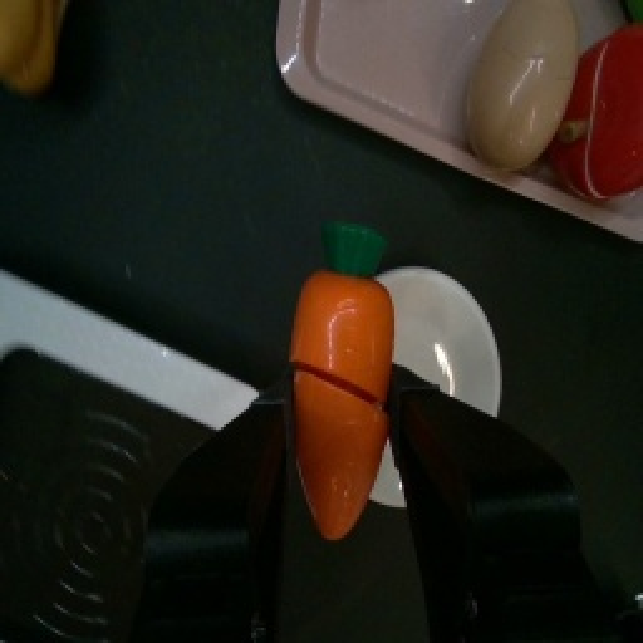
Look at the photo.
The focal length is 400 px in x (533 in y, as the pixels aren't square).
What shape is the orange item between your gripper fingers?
Long and tapered to a point

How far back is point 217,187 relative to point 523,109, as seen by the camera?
0.043 m.

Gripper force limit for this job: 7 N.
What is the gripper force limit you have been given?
The gripper force limit is 7 N.

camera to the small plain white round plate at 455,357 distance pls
0.223 m.

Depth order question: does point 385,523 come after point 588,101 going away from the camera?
Yes.

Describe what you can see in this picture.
Black gripper fingers hold a toy carrot over a dark surface, with a white dish beneath it, a pale tray of toy food at the upper right, and a light-edged object with a dark ringed surface at the lower left.

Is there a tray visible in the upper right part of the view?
Yes, there is a pale pinkish tray in the upper right.

